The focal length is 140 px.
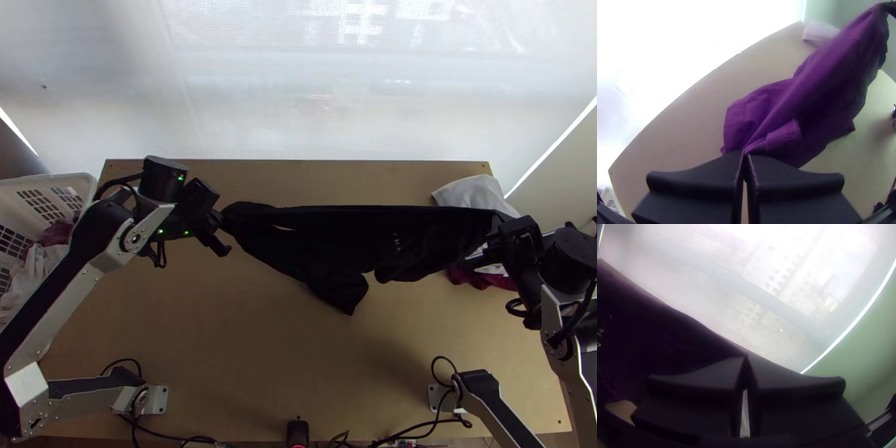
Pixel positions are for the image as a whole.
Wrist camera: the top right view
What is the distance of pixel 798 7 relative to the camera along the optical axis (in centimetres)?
75.9

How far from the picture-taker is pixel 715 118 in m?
0.40

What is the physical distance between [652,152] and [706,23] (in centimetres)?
54.4

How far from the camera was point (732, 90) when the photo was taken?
0.45 m

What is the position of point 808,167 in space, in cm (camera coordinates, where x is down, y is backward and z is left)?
(13.6, -30.8, -15.2)

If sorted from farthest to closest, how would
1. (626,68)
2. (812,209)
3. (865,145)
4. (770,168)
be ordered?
(626,68) → (865,145) → (770,168) → (812,209)

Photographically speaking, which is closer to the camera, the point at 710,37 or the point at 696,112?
the point at 696,112

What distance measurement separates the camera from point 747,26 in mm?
659

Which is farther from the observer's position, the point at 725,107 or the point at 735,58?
the point at 735,58

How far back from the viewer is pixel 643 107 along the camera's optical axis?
523 mm

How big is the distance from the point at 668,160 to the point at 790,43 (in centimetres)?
63.4

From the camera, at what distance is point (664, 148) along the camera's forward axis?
14.55 inches

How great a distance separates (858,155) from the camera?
0.976 ft

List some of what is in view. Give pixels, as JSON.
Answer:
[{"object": "t-shirt", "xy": [820, 104]}]

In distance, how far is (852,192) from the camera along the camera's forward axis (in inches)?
9.94

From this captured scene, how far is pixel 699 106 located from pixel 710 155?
6.30 inches

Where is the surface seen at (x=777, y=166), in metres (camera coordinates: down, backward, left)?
(0.027, -0.067, -0.016)
